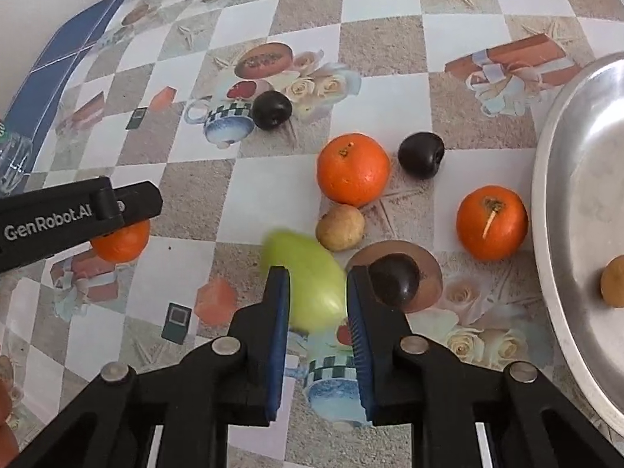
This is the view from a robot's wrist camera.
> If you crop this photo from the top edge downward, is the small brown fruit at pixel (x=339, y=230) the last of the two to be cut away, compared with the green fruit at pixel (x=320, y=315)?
No
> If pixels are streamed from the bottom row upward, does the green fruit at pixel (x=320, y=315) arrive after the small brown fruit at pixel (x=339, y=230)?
No
